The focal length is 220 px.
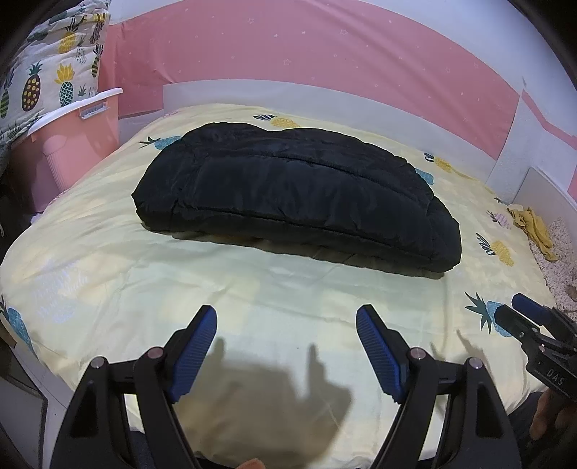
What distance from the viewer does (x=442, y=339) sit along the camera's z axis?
24.2 cm

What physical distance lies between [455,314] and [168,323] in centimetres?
40.9

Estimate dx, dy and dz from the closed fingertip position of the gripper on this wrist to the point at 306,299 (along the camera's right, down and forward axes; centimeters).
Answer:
(2.3, 2.6, 12.8)

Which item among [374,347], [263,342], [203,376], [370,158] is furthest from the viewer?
[370,158]

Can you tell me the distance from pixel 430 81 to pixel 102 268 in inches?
49.17

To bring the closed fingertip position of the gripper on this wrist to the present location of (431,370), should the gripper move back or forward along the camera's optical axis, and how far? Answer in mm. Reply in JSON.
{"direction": "back", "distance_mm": 72}

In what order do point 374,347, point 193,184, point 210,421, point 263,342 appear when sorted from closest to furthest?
point 374,347 → point 210,421 → point 263,342 → point 193,184

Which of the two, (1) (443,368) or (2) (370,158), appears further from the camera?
(2) (370,158)

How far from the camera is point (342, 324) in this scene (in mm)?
240

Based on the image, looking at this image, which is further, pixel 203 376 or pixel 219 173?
pixel 219 173

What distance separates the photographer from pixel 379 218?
0.934 ft

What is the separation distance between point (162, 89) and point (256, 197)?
104.2cm

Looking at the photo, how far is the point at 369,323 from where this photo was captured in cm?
9.6

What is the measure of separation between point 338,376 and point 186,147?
383mm

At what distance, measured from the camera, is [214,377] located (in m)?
0.18

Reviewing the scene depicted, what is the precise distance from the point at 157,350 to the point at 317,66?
1.02 metres

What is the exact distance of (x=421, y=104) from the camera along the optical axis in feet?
2.36

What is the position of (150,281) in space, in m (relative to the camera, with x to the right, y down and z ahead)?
(-0.167, 0.041, 0.232)

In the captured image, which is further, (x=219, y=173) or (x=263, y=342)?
(x=219, y=173)

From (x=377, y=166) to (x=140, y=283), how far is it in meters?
0.39

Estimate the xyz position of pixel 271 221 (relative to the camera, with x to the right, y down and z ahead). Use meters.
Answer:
(-0.020, -0.033, 0.270)

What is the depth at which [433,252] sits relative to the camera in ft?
0.98

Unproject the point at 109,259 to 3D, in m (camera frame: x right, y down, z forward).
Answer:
(-0.247, 0.016, 0.237)

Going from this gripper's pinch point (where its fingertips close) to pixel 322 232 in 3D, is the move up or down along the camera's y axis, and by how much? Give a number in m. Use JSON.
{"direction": "up", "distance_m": 0.054}

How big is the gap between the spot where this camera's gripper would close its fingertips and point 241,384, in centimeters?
11.1

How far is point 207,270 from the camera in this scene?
25.8 centimetres

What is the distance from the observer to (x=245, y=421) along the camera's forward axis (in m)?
0.15
